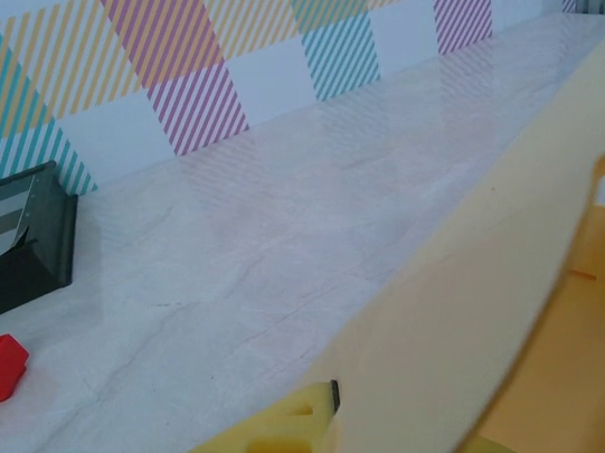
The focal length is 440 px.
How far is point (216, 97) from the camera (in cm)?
47.5
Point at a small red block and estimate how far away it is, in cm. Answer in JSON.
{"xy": [8, 355], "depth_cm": 24.5}
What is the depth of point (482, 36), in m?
0.580
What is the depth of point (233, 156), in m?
0.452
